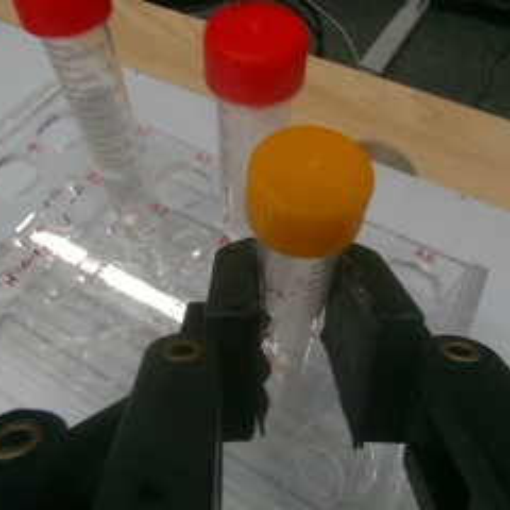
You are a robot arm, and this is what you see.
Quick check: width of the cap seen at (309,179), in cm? 1.7
